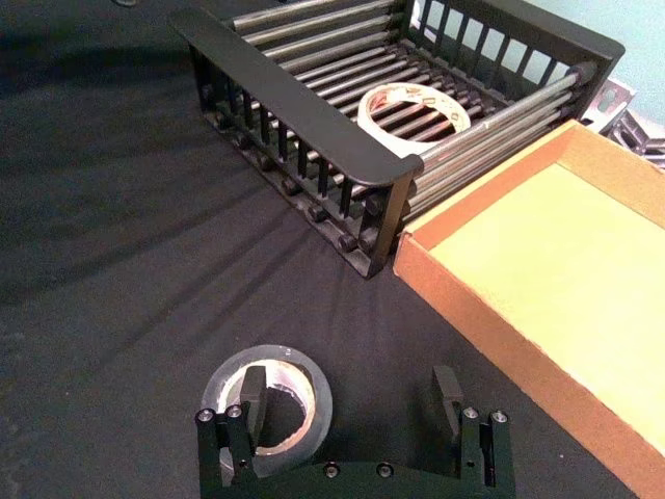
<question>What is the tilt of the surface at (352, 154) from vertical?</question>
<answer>88°.</answer>
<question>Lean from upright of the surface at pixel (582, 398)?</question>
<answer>1°.</answer>
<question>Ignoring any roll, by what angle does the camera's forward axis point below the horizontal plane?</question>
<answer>51°.</answer>
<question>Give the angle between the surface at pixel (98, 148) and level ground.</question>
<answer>0°.</answer>
